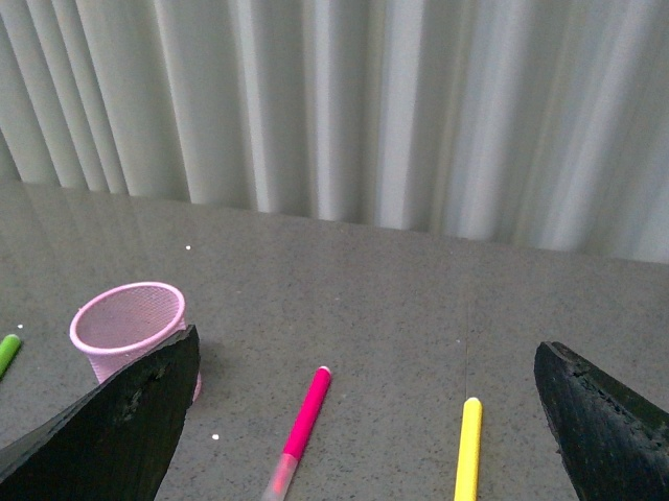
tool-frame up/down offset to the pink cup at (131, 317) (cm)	17.4 down
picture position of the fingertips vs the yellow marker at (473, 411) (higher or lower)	higher
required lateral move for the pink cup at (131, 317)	left
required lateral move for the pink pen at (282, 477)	left
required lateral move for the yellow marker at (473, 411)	right
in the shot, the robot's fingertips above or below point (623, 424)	above
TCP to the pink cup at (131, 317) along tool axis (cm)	22.8
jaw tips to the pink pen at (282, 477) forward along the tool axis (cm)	11.3
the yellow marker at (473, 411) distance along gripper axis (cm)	16.9
